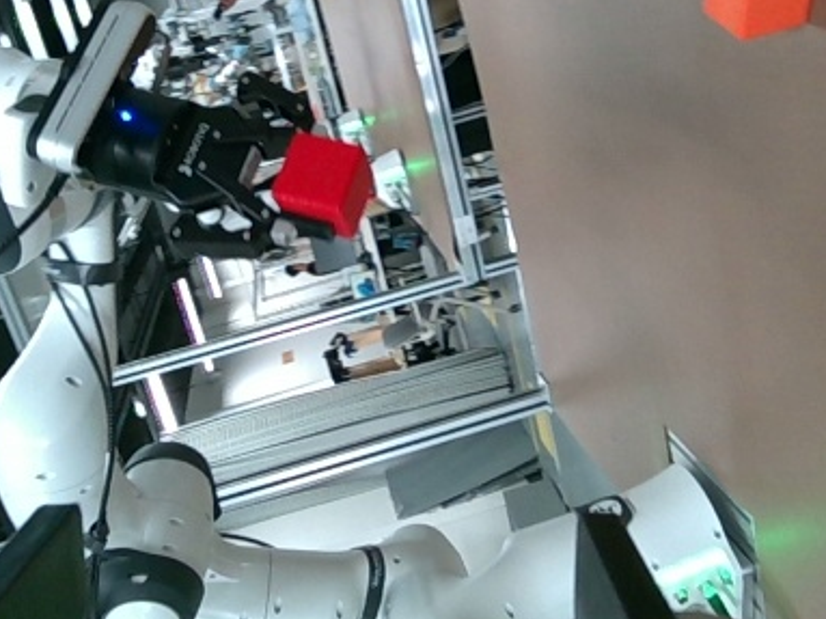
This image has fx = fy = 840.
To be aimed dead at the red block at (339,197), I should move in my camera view up.
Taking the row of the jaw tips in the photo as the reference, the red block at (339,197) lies above it.
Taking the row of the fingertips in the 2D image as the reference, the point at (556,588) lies below it.
